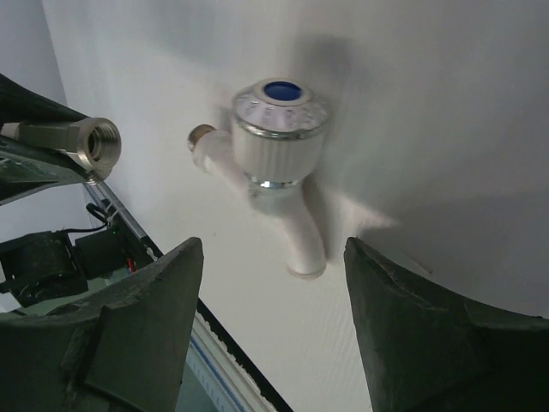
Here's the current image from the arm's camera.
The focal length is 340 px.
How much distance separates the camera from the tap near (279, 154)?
5.1 inches
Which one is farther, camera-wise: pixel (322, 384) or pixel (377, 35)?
pixel (322, 384)
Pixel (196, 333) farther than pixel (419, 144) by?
10.4 inches
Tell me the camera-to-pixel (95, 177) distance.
6.9 inches
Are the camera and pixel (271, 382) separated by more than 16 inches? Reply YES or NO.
NO
